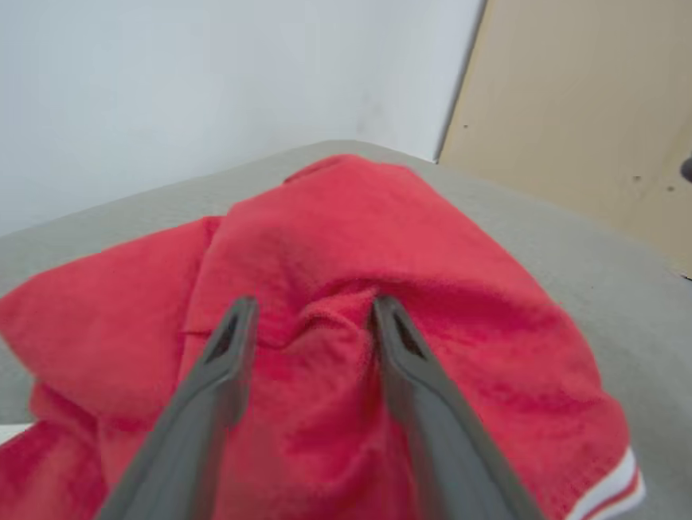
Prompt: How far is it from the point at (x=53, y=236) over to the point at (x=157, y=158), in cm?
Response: 28.9cm

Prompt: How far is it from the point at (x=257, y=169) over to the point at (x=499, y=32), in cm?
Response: 99.5cm

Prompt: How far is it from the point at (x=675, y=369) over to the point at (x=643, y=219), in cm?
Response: 103.6cm

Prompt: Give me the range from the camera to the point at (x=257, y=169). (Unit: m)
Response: 0.446m

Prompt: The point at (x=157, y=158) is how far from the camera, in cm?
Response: 52.8cm

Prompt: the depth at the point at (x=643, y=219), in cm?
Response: 112.6cm

